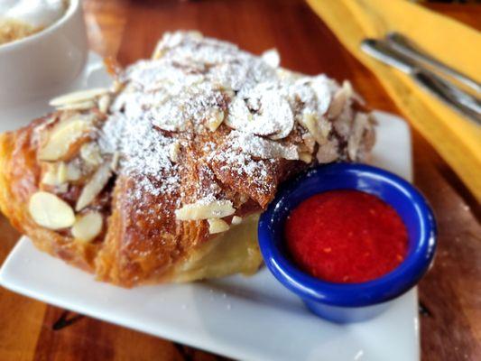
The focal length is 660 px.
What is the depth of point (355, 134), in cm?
27.6
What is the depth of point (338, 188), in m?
0.260
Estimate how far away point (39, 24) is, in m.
0.295
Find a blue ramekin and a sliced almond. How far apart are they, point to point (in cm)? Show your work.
Blue ramekin: pixel (348, 293), depth ≈ 22.3 cm
Sliced almond: pixel (263, 115), depth ≈ 25.4 cm
Difference in the image plane ≈ 6.8 cm
Depth difference = 25.4 − 22.3 = 3.1 cm
Total distance = √(difference in the image plane² + depth difference²) = √(6.8² + 3.1²) = 7.5 cm
